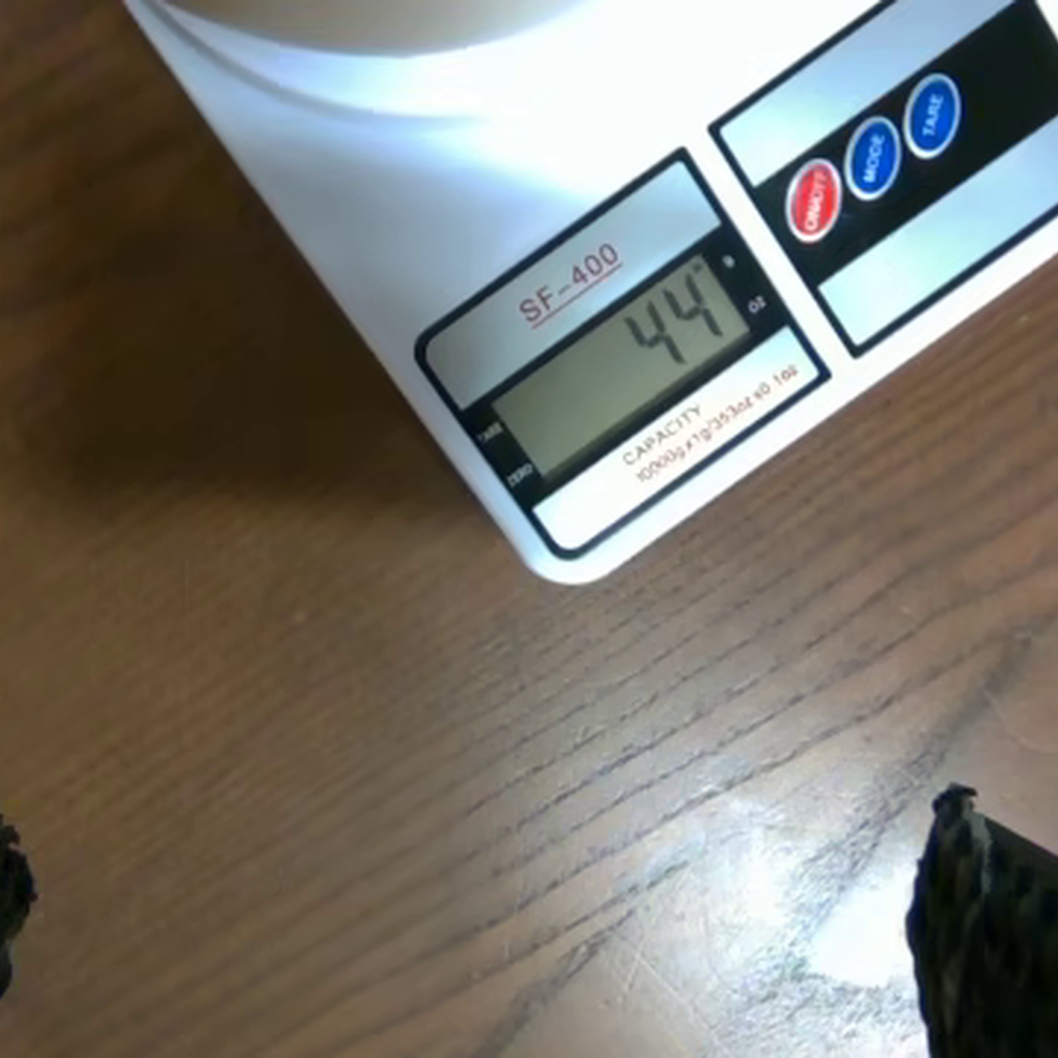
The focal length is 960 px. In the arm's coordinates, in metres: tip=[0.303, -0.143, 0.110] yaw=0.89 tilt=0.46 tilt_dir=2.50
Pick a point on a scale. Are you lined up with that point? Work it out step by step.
Scale: pixel (409, 180)
Spot straight below the gripper: (480, 680)
Error right in the image ≈ -0.014 m
Error up in the image ≈ 0.102 m
Image right, in the arm's axes = (cos(yaw), sin(yaw)) = (cos(0.89), sin(0.89)) = (0.629, 0.777)
Image up, in the arm's axes = (-sin(yaw), cos(yaw)) = (-0.777, 0.629)
Move = error right * image right + error up * image up = -0.014 * (0.629, 0.777) + 0.102 * (-0.777, 0.629) = (-0.088, 0.053) m
Goal = tip + move = (0.303, -0.143) + (-0.088, 0.053) = (0.215, -0.090) m
Length of the move = sqrt((-0.088)^2 + 0.053^2) = 0.103 m
Lined up (within 0.02 m)? 0.103 >= 0.02, so no
